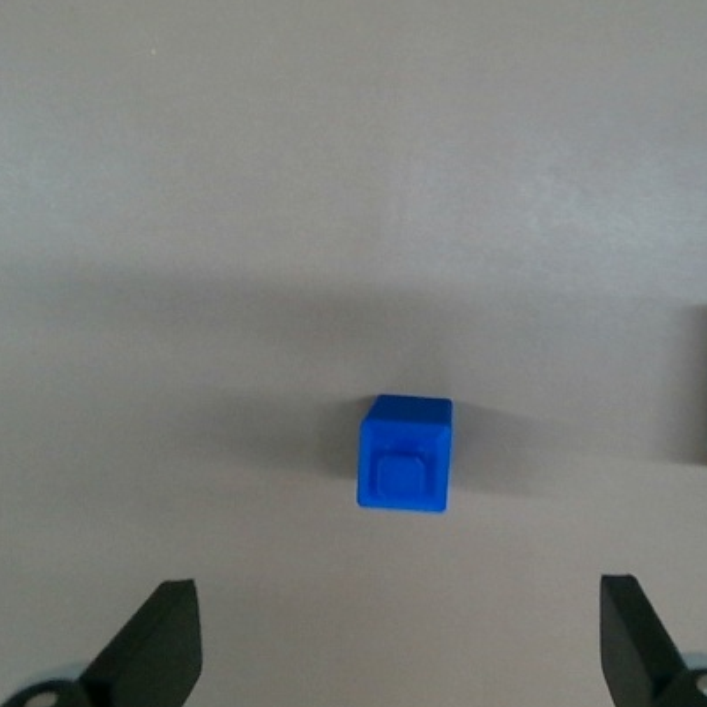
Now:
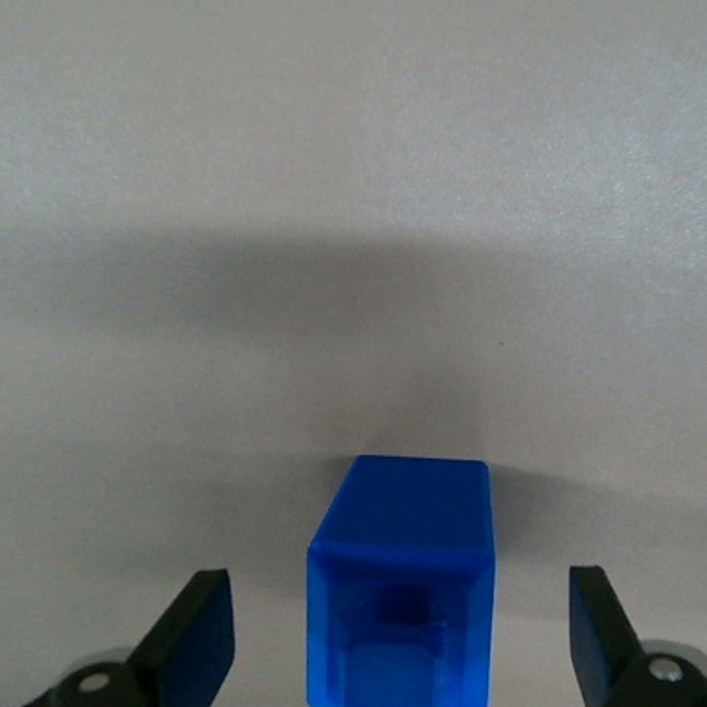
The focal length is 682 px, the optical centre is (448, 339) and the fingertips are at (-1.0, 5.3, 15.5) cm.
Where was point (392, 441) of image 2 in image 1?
[398, 386]
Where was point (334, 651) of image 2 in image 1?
[372, 473]
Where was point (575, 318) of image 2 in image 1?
[502, 319]
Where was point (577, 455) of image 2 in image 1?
[502, 396]
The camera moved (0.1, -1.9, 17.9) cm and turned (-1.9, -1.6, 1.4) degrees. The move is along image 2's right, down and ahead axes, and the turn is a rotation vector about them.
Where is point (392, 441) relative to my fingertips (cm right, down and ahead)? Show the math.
In image 1: (398, 386)
Lens distortion: small
Corrected for the turn = (398, 386) rotated by (1.9, 1.6, -1.4) degrees = (418, 364)
Parallax in y = 364 - 441 = -77 px
Pixels from centre = 364 - 339 = 25 px
Depth = (focal length * move down - pixels from centre * move ahead) / parallax = (682 * (-1.9) - 25 * 17.9) / (-77) = (-1295.8 - 447.5) / (-77) = -1743.3 / (-77) = 22.6 cm
Right of the camera = (x - centre x) * depth / focal length = (392 - 448) * 22.6 / 682 = -1.9 cm
Down from the camera = (y - centre y) * depth / focal length = (441 - 339) * 22.6 / 682 = 3.4 cm
From the fingertips = (right, down, depth) - fingertips = (-1.9, 3.4, 22.6) - (-1.0, 5.3, 15.5) = (-0.9, -1.9, 7.1) cm
Would the fingertips close on that exact spot? no
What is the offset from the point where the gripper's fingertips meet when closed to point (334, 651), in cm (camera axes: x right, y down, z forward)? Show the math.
In image 1: (372, 473)
Lens distortion: small
Corrected for the turn = (372, 473) rotated by (1.9, 1.6, -1.4) degrees = (395, 451)
Parallax in y = 451 - 651 = -200 px
Pixels from centre = 451 - 339 = 112 px
Depth = (focal length * move down - pixels from centre * move ahead) / parallax = (682 * (-1.9) - 112 * 17.9) / (-200) = (-1295.8 - 2004.8) / (-200) = -3300.6 / (-200) = 16.5 cm
Right of the camera = (x - centre x) * depth / focal length = (334 - 448) * 16.5 / 682 = -2.8 cm
Down from the camera = (y - centre y) * depth / focal length = (651 - 339) * 16.5 / 682 = 7.5 cm
From the fingertips = (right, down, depth) - fingertips = (-2.8, 7.5, 16.5) - (-1.0, 5.3, 15.5) = (-1.8, 2.2, 1.0) cm
Would the fingertips close on that exact spot? no
